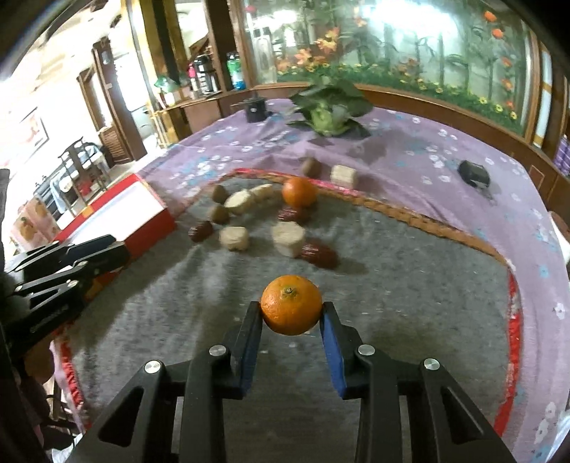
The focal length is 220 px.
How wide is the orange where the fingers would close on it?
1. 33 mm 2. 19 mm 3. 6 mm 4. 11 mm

1.

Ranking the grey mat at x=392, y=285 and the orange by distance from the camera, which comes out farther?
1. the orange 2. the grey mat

2.

